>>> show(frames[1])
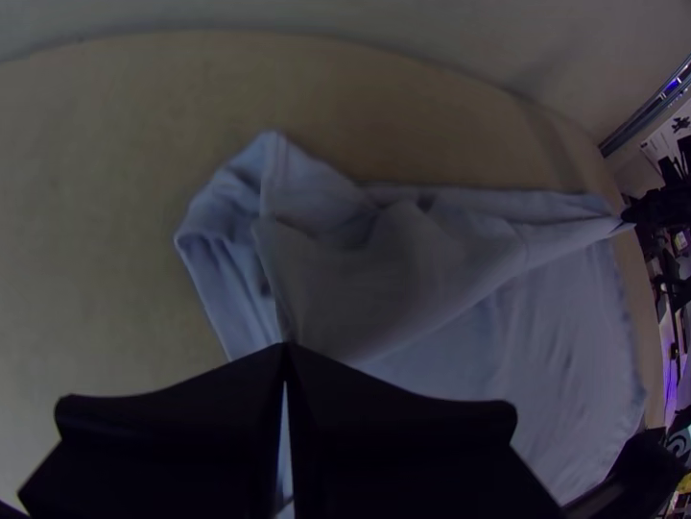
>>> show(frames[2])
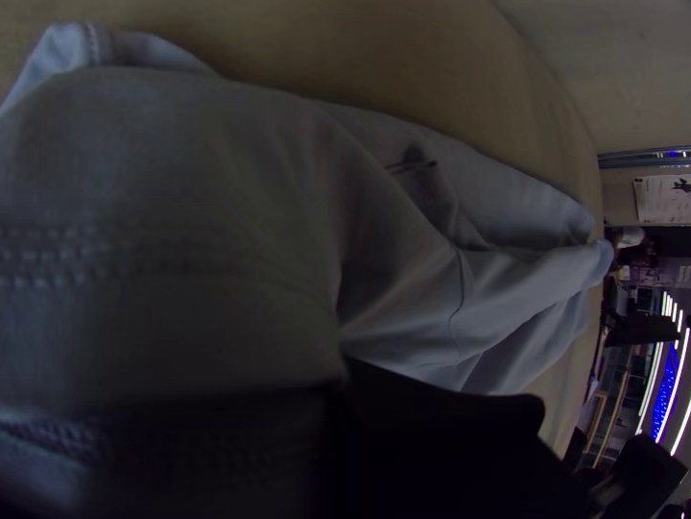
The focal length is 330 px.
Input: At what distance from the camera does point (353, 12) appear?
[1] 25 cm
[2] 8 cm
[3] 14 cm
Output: [3] 14 cm
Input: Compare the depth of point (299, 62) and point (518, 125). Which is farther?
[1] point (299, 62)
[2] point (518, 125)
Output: [2] point (518, 125)
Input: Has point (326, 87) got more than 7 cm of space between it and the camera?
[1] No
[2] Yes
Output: [2] Yes
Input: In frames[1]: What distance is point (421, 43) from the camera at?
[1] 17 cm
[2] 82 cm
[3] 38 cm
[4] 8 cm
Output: [3] 38 cm
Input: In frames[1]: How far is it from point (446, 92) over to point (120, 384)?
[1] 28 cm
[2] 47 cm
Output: [2] 47 cm
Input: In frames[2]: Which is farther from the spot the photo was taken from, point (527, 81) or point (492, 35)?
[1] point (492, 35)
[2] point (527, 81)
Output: [2] point (527, 81)
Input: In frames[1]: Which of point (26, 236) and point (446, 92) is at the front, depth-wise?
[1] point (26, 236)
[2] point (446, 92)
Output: [1] point (26, 236)
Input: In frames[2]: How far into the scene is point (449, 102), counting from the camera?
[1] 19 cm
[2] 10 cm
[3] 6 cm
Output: [1] 19 cm
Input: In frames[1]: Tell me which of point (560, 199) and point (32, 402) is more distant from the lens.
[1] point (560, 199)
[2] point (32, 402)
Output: [1] point (560, 199)
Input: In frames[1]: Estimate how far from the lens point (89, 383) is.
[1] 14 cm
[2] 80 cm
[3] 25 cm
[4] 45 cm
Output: [1] 14 cm
